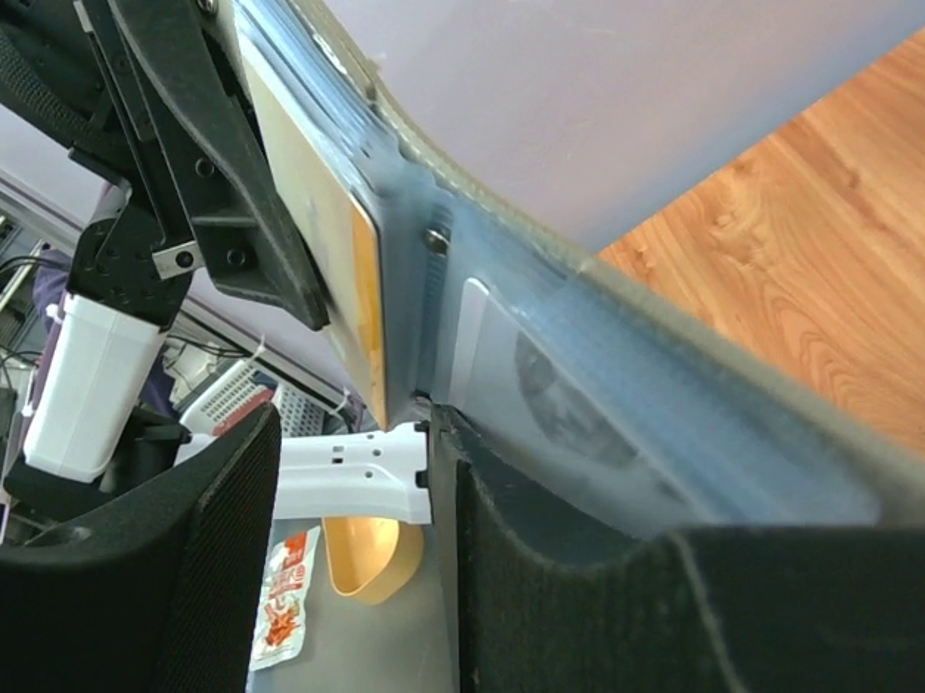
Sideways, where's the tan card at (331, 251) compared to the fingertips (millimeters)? 6 left
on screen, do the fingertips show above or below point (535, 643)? above
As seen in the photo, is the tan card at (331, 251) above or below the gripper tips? above
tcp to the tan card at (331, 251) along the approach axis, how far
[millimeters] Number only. 24
